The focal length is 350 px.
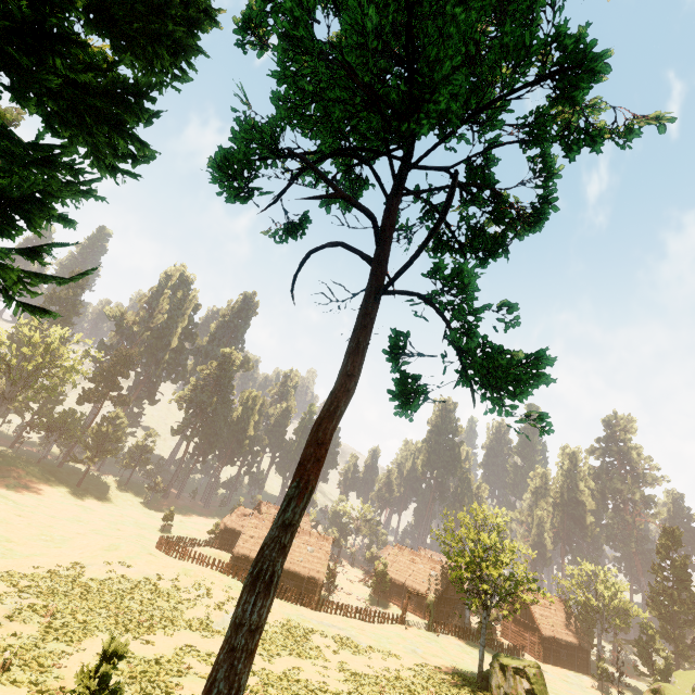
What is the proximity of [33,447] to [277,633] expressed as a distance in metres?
78.7

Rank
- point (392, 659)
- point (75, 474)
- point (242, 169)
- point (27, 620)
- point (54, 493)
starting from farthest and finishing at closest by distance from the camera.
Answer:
point (75, 474) > point (54, 493) > point (392, 659) > point (27, 620) > point (242, 169)

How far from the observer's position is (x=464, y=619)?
1886 inches

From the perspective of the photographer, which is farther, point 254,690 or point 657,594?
point 657,594

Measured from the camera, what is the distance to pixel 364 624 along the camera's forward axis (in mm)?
36719

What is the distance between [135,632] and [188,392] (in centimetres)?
6112

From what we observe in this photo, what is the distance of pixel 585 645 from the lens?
49.5 metres

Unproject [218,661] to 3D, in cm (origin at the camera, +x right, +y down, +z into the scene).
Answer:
(-232, 566, 626)

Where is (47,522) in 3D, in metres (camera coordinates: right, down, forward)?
(-33.54, 19.59, 38.81)

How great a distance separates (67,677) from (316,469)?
57.9 feet

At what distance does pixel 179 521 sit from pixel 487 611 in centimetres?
5541

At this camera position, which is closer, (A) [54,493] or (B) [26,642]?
(B) [26,642]

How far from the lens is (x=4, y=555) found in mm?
26812

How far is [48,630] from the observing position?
1797 cm

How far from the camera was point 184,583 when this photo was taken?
97.5 ft

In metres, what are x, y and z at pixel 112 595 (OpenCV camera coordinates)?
(-16.88, 17.82, 24.95)

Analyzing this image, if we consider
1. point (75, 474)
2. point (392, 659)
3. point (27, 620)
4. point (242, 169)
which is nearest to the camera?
point (242, 169)

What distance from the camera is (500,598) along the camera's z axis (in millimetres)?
27594

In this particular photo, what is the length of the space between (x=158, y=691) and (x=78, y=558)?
20.0 m

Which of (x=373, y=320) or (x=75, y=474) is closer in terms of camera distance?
(x=373, y=320)

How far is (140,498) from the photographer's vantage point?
68.2 meters

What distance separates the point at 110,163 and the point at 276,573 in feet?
43.9

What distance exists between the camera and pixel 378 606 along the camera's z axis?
176 feet
